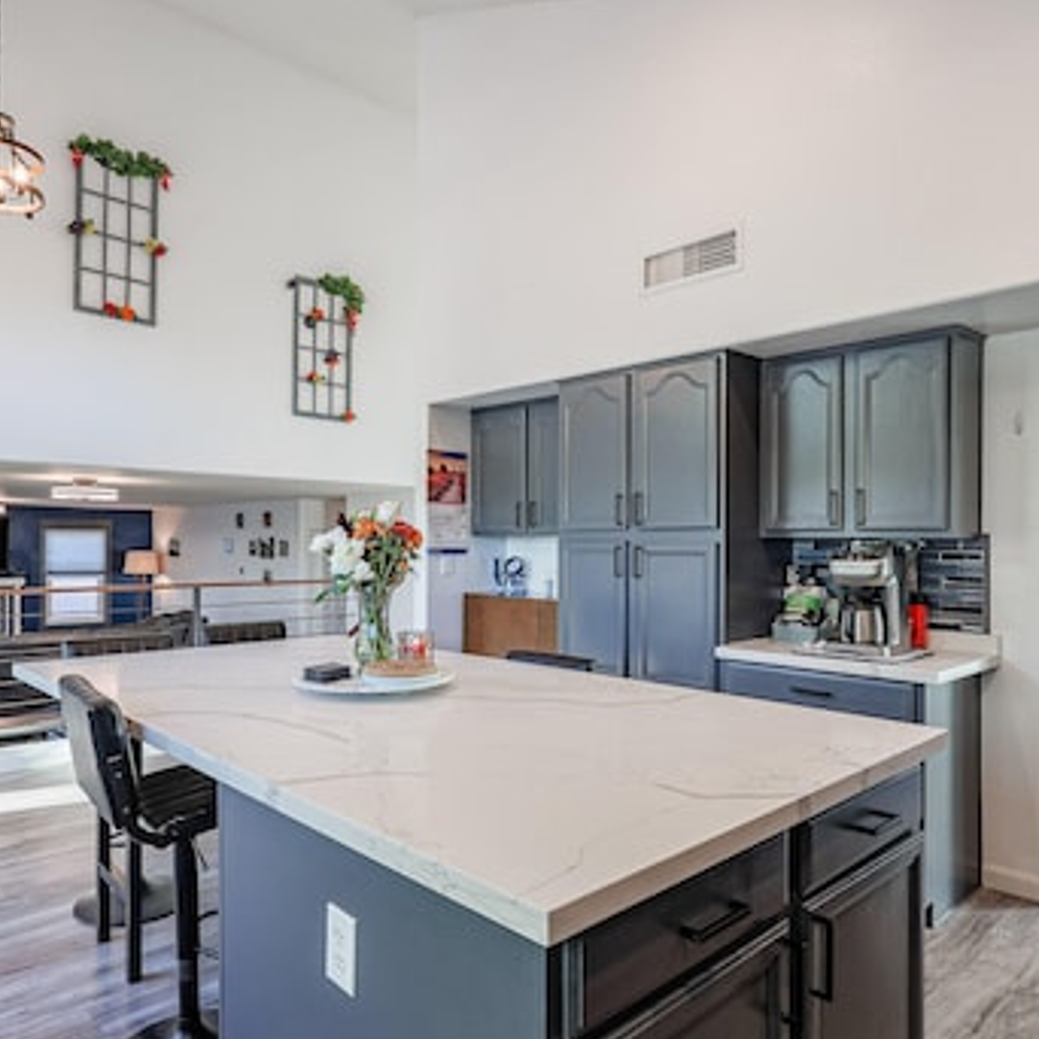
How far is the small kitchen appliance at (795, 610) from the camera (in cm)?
355.3
